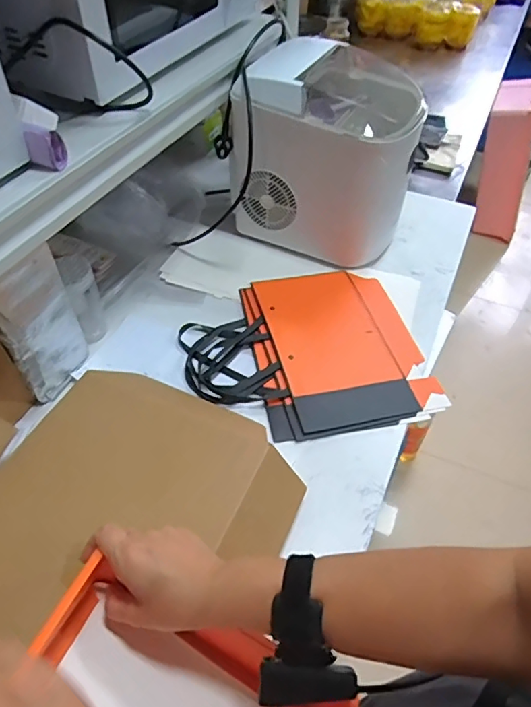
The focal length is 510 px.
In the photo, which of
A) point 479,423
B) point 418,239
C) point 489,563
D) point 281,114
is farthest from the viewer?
point 479,423

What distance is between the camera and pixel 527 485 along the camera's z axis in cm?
154.9

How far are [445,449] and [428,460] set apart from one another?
0.217ft

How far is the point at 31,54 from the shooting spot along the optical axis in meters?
0.665

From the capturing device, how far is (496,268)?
2.503m

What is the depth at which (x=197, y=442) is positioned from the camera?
0.571 m

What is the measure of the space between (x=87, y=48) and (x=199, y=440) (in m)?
0.485

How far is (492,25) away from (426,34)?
0.593 metres

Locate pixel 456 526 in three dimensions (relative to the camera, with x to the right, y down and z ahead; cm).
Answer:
(55.6, 50.5, 149.5)

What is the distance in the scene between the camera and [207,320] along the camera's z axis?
833mm

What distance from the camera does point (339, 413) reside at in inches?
28.18

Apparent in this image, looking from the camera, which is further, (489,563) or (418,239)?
(418,239)

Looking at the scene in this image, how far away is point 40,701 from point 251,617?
5.67 inches

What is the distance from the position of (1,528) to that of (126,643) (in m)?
0.209

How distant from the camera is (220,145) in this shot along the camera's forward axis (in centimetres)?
87.7

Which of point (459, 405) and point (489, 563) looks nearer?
point (489, 563)

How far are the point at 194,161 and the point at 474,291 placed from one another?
1577 mm

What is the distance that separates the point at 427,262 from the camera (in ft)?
3.161

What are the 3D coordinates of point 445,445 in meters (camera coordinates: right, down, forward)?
(0.560, 0.287, 1.603)

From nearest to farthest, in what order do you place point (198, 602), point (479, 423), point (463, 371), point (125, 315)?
point (198, 602), point (125, 315), point (479, 423), point (463, 371)

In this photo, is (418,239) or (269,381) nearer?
(269,381)

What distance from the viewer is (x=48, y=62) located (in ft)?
2.160

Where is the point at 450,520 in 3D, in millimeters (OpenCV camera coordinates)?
(541, 488, 1504)
